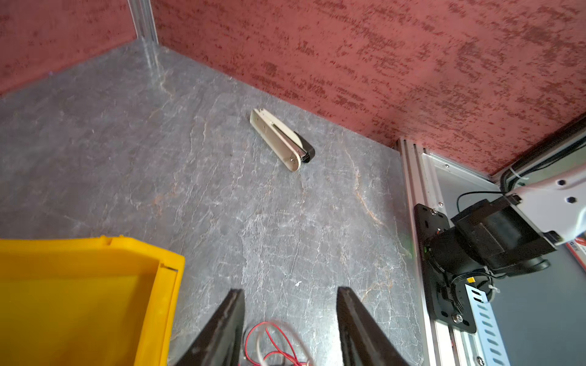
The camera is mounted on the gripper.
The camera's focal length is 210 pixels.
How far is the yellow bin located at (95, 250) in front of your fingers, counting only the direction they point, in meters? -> 0.070
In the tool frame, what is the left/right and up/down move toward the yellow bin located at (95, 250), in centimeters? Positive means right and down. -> (-16.8, 4.1)
